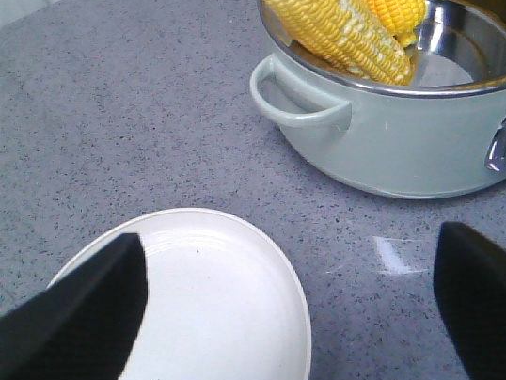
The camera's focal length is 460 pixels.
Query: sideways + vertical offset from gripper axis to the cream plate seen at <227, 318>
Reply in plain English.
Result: In the gripper's own frame, pointing the fingers straight at the cream plate seen at <227, 318> calls for a shift of 4.1 centimetres left and 16.2 centimetres down.
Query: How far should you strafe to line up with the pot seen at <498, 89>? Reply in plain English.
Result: With respect to the gripper tips, the lateral displacement of the pot seen at <498, 89> is 12.1 centimetres right.
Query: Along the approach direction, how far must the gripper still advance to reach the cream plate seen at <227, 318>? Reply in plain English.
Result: The remaining forward travel before the fingers are even with the cream plate seen at <227, 318> is 15.5 centimetres.
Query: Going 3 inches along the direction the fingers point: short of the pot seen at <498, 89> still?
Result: yes
